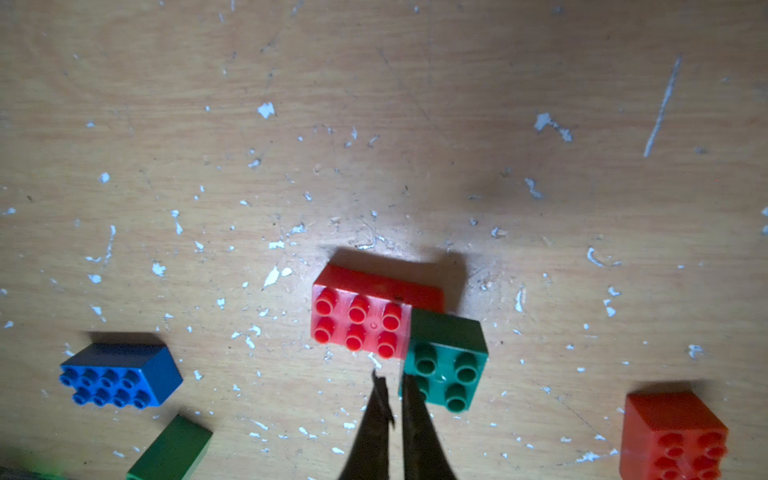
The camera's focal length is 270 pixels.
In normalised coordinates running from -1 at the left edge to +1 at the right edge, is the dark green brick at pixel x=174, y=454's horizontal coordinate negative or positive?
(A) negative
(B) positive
A

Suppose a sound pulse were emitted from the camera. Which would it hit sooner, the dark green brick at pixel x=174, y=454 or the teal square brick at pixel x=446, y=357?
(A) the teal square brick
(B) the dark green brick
A

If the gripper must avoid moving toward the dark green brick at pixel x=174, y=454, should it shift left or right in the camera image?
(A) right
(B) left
A

